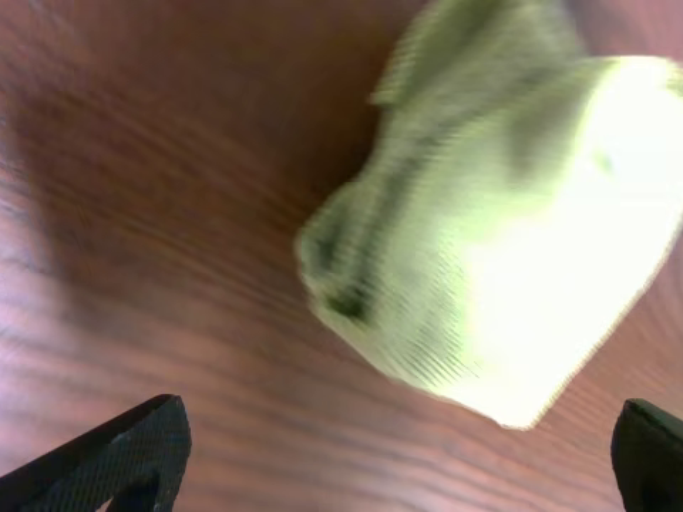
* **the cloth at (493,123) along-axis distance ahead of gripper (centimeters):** 6.6
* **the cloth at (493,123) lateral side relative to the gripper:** right
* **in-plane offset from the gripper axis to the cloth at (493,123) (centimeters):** right by 2.9, up by 4.8
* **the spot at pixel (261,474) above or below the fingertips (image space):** below
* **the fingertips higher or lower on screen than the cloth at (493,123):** lower
